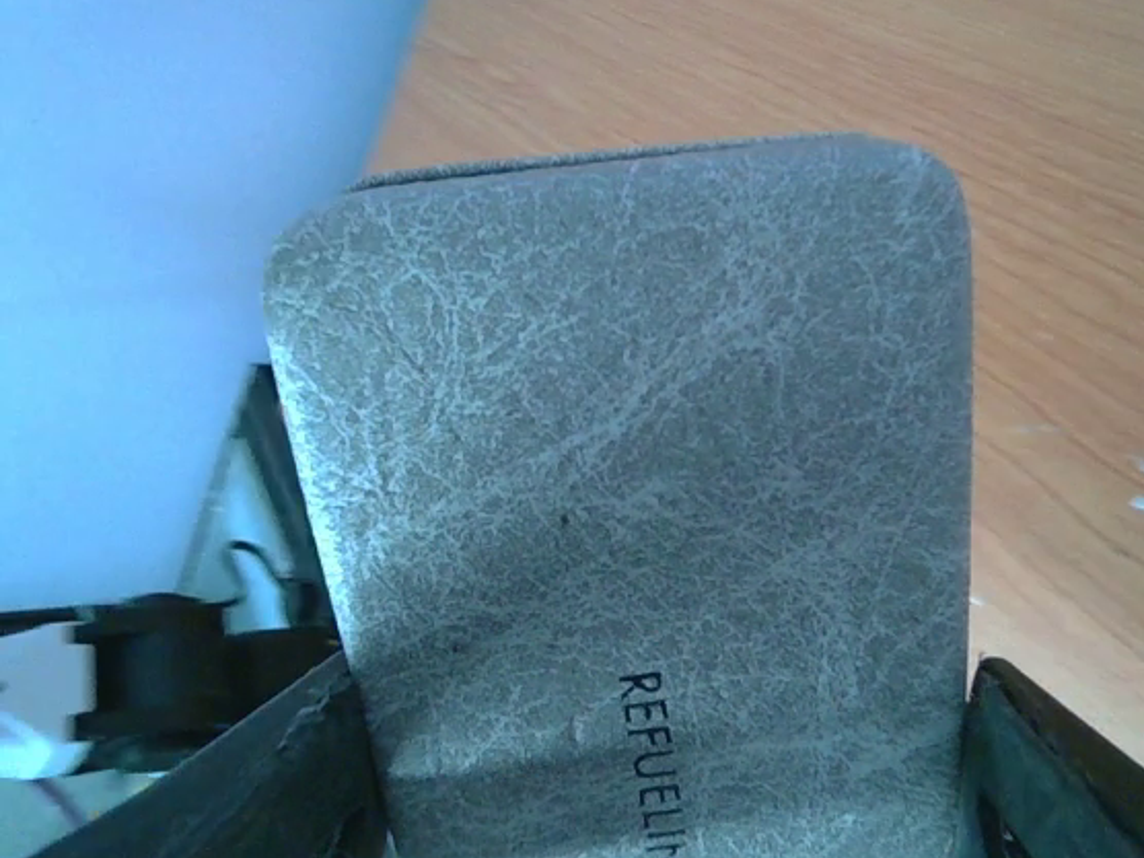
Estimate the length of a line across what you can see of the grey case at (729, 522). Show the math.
Actual size ~ 6.4 cm
Endpoints: (313, 522), (968, 522)
Apparent size = 968 - 313 = 655 px
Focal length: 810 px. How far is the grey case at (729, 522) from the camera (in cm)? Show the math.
Depth = focal length * actual size / apparent size = 810 * 6.4 / 655 = 7.9 cm
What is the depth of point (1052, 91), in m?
0.237
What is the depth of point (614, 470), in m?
0.075
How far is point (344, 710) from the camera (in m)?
0.079
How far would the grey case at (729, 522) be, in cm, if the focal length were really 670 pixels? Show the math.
Depth = focal length * actual size / apparent size = 670 * 6.4 / 655 = 6.5 cm
